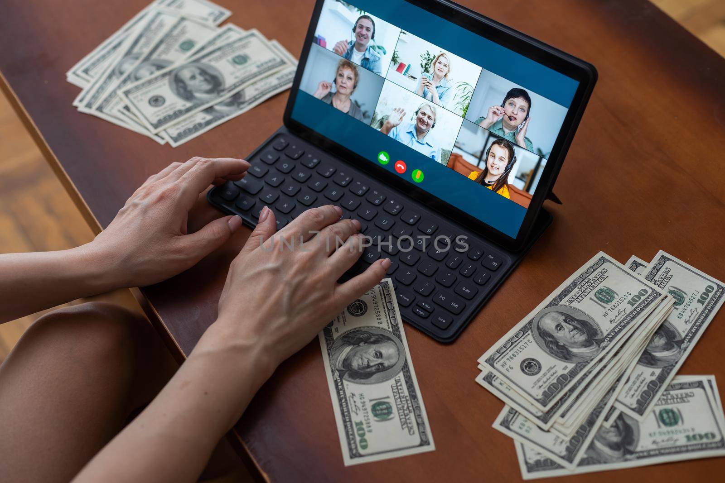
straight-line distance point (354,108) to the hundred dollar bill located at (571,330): 0.296m.
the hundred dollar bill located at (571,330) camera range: 0.753m.
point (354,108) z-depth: 0.840m.
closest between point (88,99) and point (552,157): Point (552,157).
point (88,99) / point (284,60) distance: 0.220m.
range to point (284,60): 0.973m.
